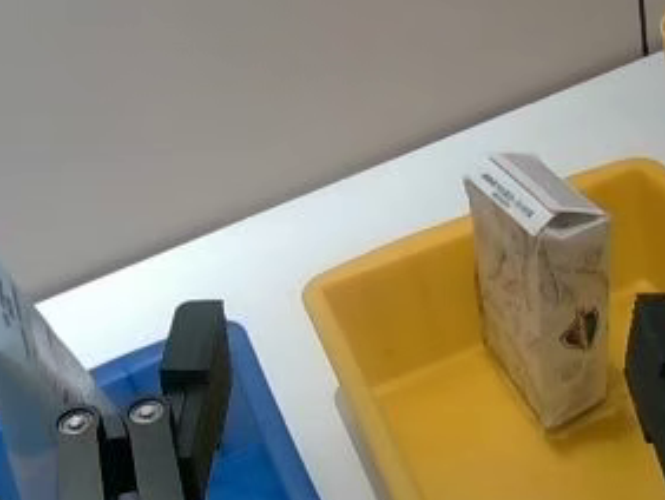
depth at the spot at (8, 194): 56.0 centimetres
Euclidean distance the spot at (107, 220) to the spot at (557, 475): 33.2 centimetres
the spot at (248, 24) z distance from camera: 57.1 centimetres
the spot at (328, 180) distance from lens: 64.9 centimetres
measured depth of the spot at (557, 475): 39.2 centimetres
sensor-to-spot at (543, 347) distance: 38.6 centimetres
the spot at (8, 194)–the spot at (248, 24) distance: 17.5 centimetres
